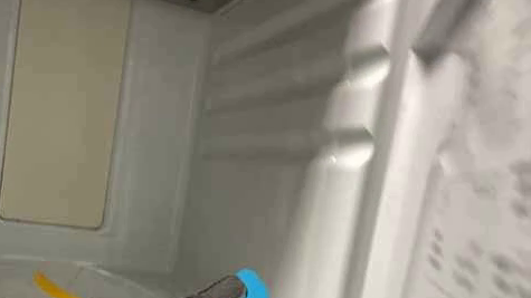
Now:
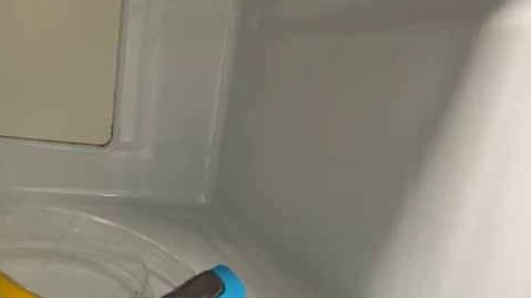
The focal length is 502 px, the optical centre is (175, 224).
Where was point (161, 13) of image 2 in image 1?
[140, 142]
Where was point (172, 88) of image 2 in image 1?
[146, 190]
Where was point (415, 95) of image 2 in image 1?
[285, 196]
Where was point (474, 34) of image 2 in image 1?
[307, 166]
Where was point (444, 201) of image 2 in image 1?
[298, 252]
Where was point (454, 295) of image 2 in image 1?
out of view
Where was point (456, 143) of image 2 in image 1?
[302, 221]
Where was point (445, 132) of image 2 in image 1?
[297, 215]
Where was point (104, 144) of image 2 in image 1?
[96, 228]
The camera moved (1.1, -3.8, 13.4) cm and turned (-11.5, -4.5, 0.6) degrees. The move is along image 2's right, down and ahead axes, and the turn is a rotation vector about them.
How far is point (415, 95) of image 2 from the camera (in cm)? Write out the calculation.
Match in image 1: (285, 196)
Lens distortion: small
With the camera's turn undone = (285, 196) rotated by (11.5, 4.5, -0.6) degrees = (331, 89)
Shift in x = 331 - 415 = -84 px
Pixels from centre = 331 - 175 = 156 px
Depth = (focal length * move right - pixels from centre * move ahead) / shift = (502 * 1.1 - 156 * 13.4) / (-84) = (552.2 - 2090.4) / (-84) = -1538.2 / (-84) = 18.3 cm
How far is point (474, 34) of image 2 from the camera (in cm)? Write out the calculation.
Match in image 1: (307, 166)
Lens distortion: small
With the camera's turn undone = (307, 166) rotated by (11.5, 4.5, -0.6) degrees = (356, 55)
Shift in x = 356 - 474 = -118 px
Pixels from centre = 356 - 175 = 181 px
Depth = (focal length * move right - pixels from centre * move ahead) / shift = (502 * 1.1 - 181 * 13.4) / (-118) = (552.2 - 2425.4) / (-118) = -1873.2 / (-118) = 15.9 cm
